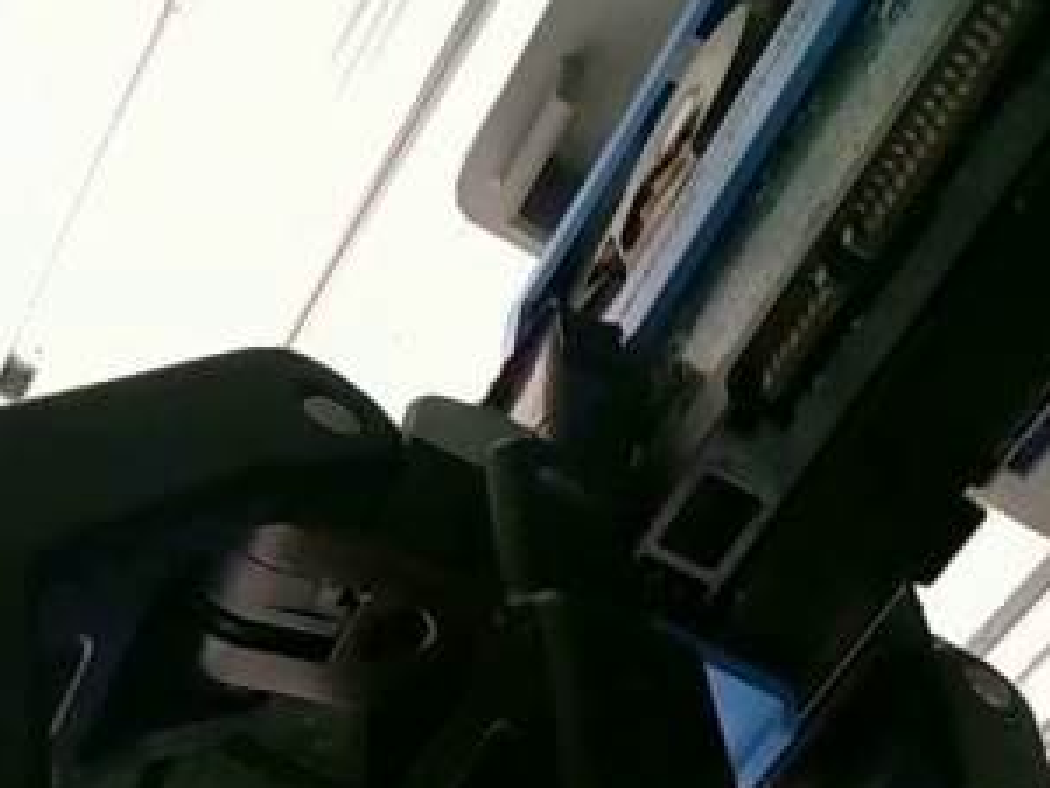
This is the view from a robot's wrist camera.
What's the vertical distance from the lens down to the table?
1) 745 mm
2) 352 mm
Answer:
2)
